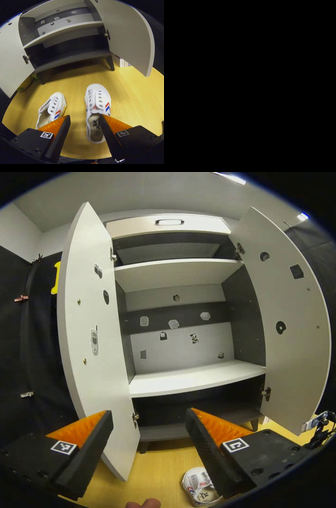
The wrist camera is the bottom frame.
quick q: the shoe cabinet seen at column 183, row 312 under 40 cm from the cam? Reply YES or NO.
=> NO.
Checking: how far is the higher shelf seen at column 174, row 269 from my camera right now? Roughly is fine.
=> Roughly 50 cm.
Tell me the distance from the viewpoint to the surface at column 28, row 336. Roughly is fine.
=> Roughly 64 cm.
dist the surface at column 199, row 252 to the shoe cabinet seen at column 183, row 312? Roughly is fine.
=> Roughly 38 cm.
What distance separates the surface at column 28, row 336 from the higher shelf seen at column 174, row 269? Roughly is fine.
=> Roughly 97 cm.
How far does the surface at column 199, row 252 lie from the point of view of this shot? Roughly is fine.
=> Roughly 63 cm.
